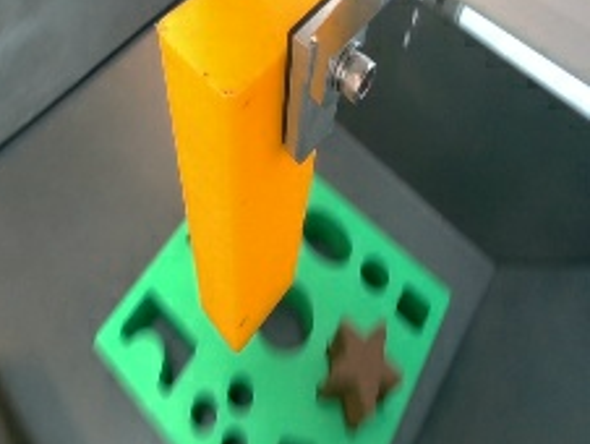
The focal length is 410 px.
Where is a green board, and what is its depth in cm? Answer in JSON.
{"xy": [233, 419], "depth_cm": 32.7}
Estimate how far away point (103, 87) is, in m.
0.54
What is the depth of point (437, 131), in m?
0.43
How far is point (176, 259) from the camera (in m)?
0.38
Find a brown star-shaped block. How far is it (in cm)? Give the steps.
Location: (358, 377)
Edge pixels: (328, 396), (385, 339)
Span in pixels = √((385 − 328)² + (396 − 339)²) = 81 px
Real span ≈ 5.8 cm
Depth = focal length × real span ÷ span in pixels = 410 × 5.8 ÷ 81 = 29.4 cm
